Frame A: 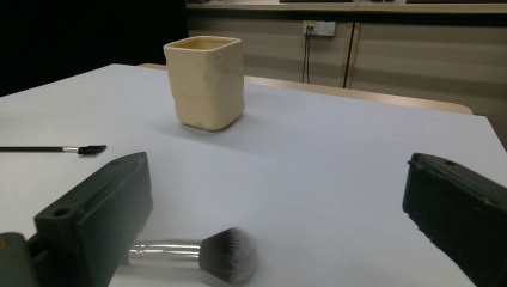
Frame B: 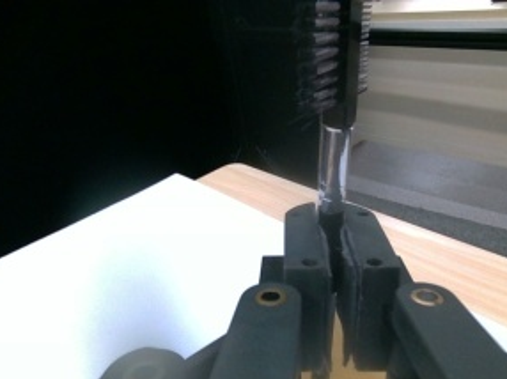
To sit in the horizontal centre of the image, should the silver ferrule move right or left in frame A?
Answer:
right
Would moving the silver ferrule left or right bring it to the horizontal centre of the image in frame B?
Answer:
left
